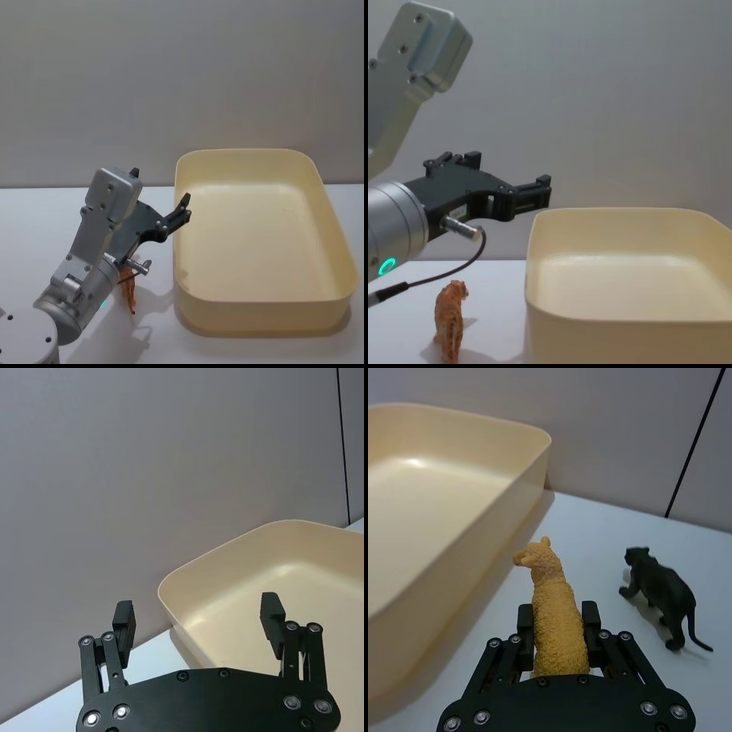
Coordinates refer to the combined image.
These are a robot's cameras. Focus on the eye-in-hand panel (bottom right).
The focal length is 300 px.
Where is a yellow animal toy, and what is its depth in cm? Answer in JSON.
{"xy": [550, 588], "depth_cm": 17.1}
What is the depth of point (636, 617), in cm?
25.6
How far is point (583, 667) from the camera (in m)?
0.144
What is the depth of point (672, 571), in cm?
22.6
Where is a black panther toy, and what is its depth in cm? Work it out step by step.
Position in the image: (661, 591)
Opposite edges: (624, 555), (706, 650)
Apparent size = √((706 − 624)² + (650 − 555)²) = 125 px
Actual size ≈ 10.0 cm
Depth = focal length × actual size ÷ apparent size = 300 × 10.0 ÷ 125 = 24.0 cm
